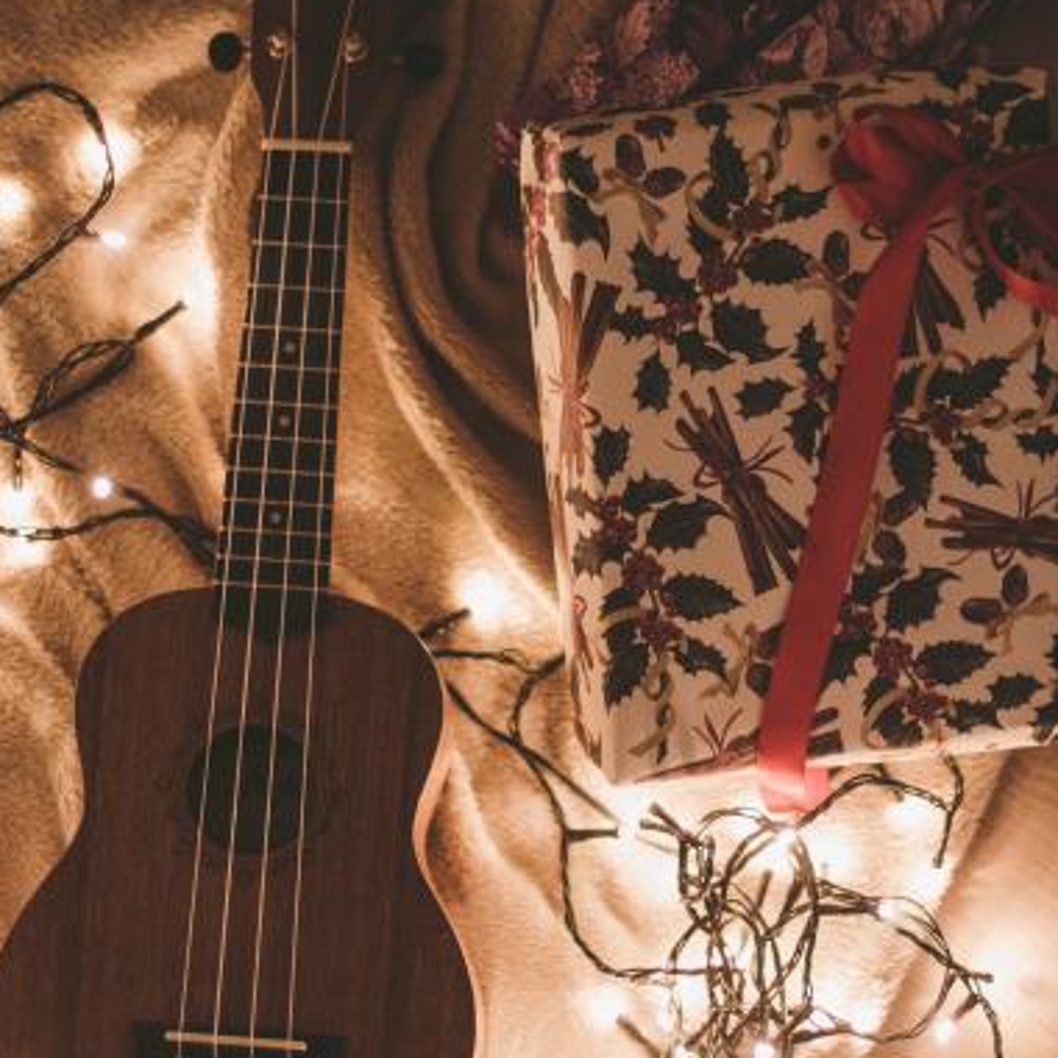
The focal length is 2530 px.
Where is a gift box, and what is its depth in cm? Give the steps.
Location: (744, 427)
Edge pixels: (728, 93), (872, 761)
Apparent size = √((872 − 728)² + (761 − 93)²) = 683 px
Physical size ≈ 26.3 cm
Depth = focal length × physical size / apparent size = 2530 × 26.3 / 683 = 97.4 cm
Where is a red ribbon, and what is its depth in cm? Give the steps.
Location: (909, 204)
Edge pixels: (764, 800), (1025, 154)
Apparent size = √((1025 − 764)² + (800 − 154)²) = 697 px
Physical size ≈ 26.5 cm
Depth = focal length × physical size / apparent size = 2530 × 26.5 / 697 = 96.2 cm
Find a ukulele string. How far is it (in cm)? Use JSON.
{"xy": [260, 502], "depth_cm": 102.0}
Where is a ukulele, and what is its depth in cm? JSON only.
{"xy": [257, 716], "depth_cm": 101.2}
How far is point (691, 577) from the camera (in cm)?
97.3
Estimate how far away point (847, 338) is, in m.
0.973
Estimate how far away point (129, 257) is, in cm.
110.6
